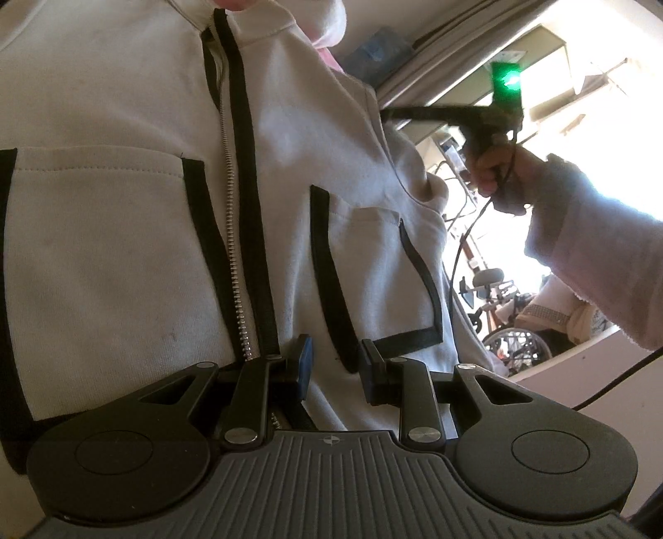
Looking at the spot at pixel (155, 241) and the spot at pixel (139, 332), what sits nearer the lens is the spot at pixel (139, 332).
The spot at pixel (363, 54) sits 138.5 cm from the camera.
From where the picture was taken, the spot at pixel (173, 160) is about 14.0 cm away.
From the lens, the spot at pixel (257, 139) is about 18.9 cm away.
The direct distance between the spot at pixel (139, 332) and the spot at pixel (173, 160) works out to 9.2 cm.
